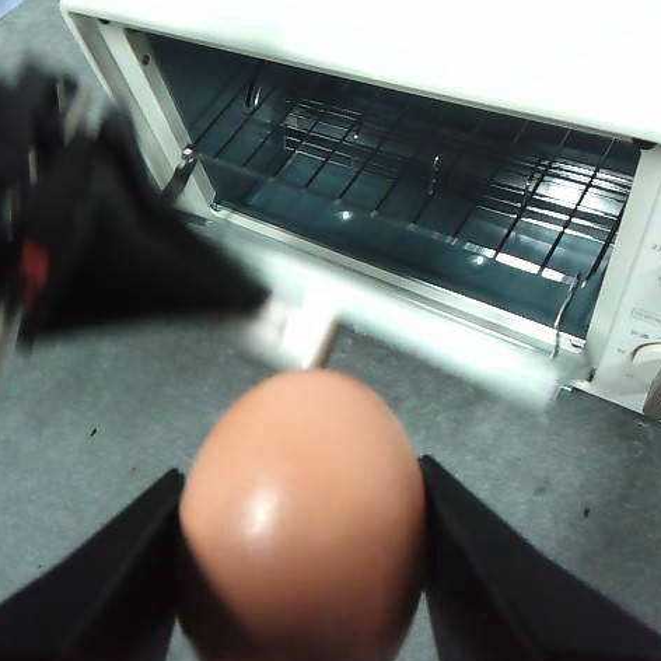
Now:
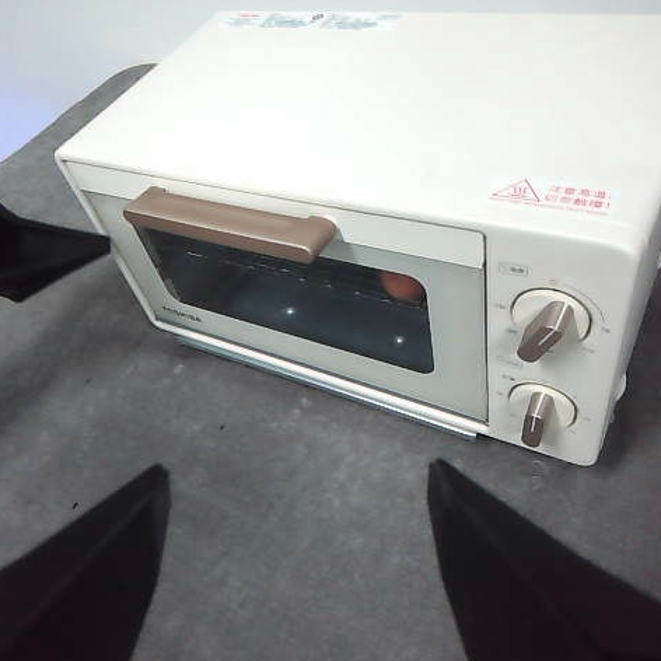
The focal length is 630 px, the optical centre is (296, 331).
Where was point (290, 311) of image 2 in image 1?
[345, 219]
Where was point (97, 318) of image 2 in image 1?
hidden
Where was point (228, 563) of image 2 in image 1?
hidden
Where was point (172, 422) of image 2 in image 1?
[203, 343]
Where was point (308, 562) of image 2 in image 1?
hidden
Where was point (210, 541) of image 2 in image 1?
hidden
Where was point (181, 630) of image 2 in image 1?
hidden
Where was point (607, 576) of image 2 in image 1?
on the gripper
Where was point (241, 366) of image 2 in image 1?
hidden
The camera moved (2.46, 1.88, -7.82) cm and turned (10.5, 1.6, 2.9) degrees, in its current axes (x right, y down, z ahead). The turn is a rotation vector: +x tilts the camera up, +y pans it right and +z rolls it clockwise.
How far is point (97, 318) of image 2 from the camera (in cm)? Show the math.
Match in image 1: hidden, so can't triangulate
Depth ≈ 61.3 cm
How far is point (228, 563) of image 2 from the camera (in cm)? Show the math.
Match in image 1: hidden, so can't triangulate
Depth ≈ 41.9 cm
